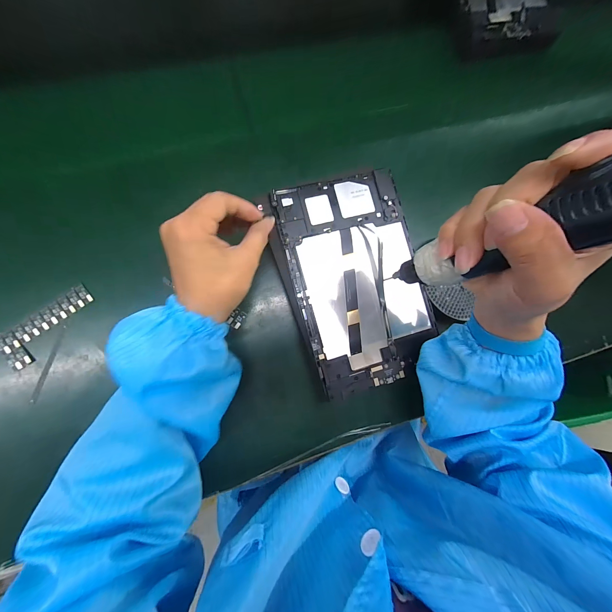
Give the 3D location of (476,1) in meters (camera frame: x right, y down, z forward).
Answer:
(0.234, -0.418, 0.373)

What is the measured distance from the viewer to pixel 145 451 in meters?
0.21

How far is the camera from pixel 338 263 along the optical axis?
1.015 ft

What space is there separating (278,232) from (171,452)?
0.23 m

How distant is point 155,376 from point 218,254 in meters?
0.10

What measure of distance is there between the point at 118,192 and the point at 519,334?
1.343 feet

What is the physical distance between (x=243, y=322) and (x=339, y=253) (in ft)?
0.45

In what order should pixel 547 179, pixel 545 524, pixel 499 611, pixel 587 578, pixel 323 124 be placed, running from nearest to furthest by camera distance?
pixel 547 179 → pixel 499 611 → pixel 587 578 → pixel 545 524 → pixel 323 124

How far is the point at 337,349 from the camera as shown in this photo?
0.30m

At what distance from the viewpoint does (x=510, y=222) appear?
0.13 m

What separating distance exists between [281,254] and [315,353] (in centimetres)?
11.7

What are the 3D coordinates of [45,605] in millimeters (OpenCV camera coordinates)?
(-153, 176, 160)

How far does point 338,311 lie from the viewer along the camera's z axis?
0.30 meters

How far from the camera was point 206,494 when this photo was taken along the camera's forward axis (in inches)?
11.15

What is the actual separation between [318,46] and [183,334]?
404 mm

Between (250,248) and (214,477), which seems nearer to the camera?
(250,248)

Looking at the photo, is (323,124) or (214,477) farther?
(323,124)

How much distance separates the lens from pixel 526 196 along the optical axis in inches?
5.51

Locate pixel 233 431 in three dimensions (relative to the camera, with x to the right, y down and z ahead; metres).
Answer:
(-0.081, 0.141, 0.305)

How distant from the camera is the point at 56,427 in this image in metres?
0.28

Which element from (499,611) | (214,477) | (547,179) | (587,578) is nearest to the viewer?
(547,179)

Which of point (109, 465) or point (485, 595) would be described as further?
point (109, 465)

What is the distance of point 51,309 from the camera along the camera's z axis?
286mm
